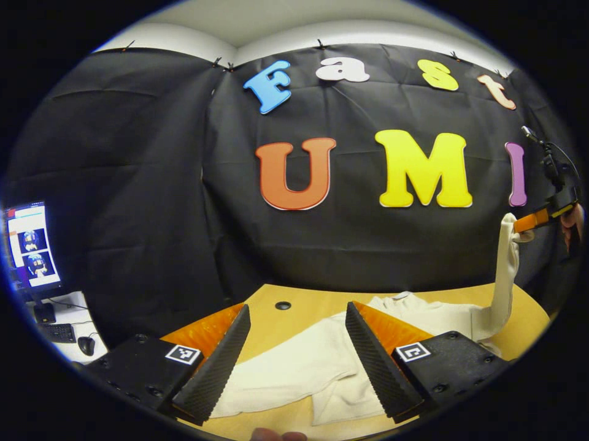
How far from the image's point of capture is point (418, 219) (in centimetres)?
54.8

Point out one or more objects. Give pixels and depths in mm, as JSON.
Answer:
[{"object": "tabletop", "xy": [302, 302], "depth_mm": 555}]

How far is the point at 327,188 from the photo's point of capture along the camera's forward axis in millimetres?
657

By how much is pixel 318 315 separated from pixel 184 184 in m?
0.71

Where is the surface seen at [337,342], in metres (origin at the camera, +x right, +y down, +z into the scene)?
(0.093, 0.306, 0.348)

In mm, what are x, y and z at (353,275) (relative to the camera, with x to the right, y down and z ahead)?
(209, 221, 647)

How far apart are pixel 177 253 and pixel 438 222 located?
0.96 metres

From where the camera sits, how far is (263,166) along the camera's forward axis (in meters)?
0.72

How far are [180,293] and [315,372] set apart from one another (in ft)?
2.15

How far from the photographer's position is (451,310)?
402 mm

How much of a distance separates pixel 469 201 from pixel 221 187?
3.027ft

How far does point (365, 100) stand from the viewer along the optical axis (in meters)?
0.56

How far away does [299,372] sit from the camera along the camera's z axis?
260 mm

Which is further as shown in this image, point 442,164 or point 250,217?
point 250,217

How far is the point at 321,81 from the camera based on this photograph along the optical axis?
0.60m

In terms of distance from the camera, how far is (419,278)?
1.869 feet

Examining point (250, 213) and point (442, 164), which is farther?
point (250, 213)
